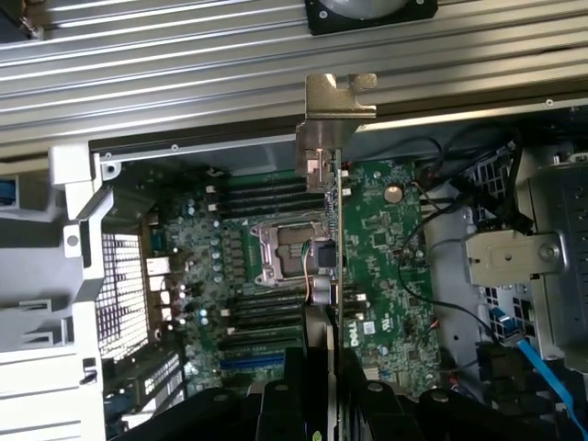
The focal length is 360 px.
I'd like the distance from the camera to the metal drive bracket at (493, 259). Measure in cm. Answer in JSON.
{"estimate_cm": 32.2}
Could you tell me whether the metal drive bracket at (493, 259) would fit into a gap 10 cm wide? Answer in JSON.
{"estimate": true}
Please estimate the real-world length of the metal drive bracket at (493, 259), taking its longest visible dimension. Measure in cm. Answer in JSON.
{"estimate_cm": 8.5}
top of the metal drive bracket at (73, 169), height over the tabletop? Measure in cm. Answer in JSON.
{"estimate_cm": 16.8}
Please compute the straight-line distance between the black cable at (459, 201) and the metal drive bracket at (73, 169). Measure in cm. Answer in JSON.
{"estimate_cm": 35.1}
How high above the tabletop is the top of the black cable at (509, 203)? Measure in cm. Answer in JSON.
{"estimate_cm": 12.8}
